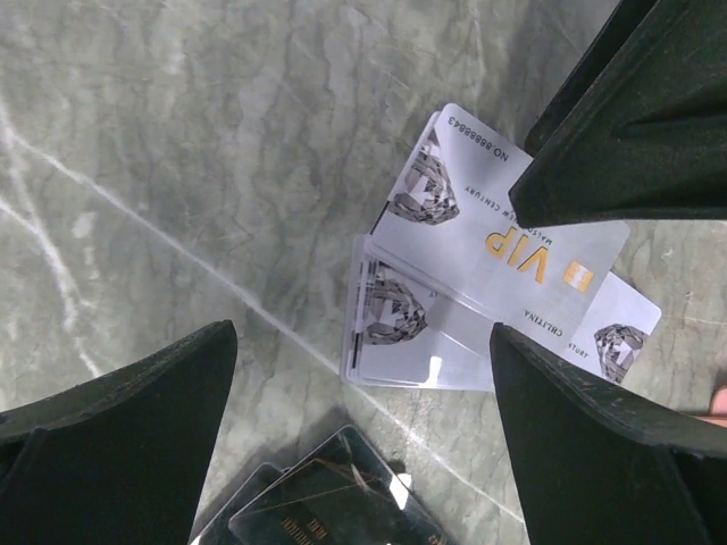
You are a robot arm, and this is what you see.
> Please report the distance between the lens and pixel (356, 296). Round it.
~17 centimeters
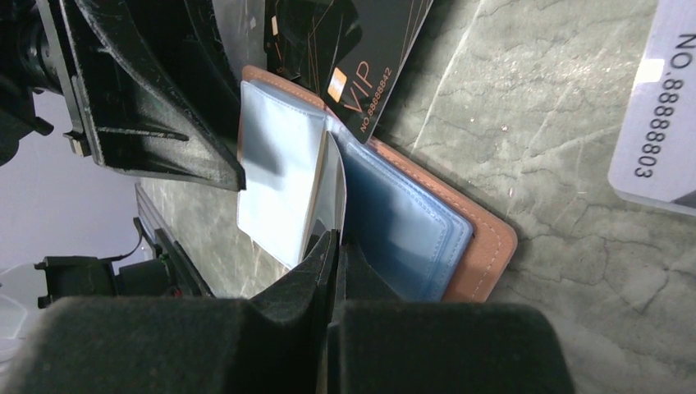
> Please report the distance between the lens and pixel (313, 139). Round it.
~16 centimeters
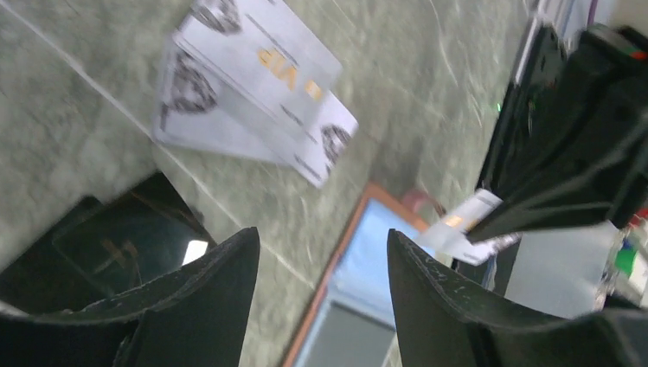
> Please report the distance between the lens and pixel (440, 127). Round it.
~33 centimeters
